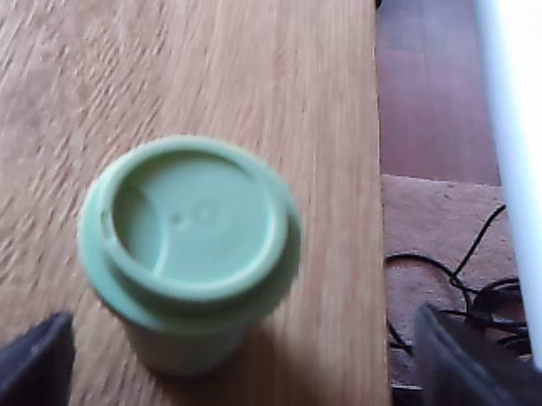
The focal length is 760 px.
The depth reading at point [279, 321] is 6.2 inches.
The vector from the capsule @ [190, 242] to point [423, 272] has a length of 36.1 inches.
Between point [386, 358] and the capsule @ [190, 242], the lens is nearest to the capsule @ [190, 242].
